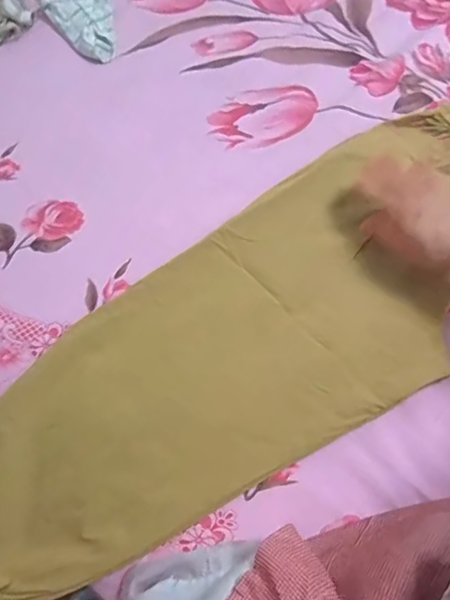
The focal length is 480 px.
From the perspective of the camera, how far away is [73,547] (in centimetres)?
47.8

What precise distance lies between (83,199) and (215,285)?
24.0 centimetres

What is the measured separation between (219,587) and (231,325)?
27.8 cm

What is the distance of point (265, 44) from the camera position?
83.5 cm

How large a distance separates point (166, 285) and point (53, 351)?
0.501 ft

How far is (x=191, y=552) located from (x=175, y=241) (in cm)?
38.5

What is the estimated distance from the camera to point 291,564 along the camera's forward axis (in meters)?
0.40

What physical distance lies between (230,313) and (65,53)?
1.807 feet

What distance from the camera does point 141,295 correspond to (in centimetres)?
58.7

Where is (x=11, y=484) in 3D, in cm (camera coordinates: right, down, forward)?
(-22.9, 19.7, 51.1)

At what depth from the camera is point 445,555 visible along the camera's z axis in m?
0.40

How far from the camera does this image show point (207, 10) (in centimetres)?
87.8

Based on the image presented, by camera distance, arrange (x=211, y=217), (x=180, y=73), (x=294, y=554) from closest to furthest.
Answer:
(x=294, y=554) → (x=211, y=217) → (x=180, y=73)

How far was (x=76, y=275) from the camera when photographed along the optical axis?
0.62 metres

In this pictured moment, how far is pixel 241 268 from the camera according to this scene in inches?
24.29

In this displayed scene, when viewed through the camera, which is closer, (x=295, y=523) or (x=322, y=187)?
(x=295, y=523)

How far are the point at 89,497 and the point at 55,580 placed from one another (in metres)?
0.08

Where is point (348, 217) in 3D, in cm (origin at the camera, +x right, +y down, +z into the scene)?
(16.4, -10.9, 64.1)

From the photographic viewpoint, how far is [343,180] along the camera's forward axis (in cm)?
66.9

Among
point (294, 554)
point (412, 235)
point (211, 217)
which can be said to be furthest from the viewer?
point (211, 217)

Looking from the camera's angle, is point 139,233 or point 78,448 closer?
point 78,448

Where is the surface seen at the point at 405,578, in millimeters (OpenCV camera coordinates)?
(146, 225, 381)
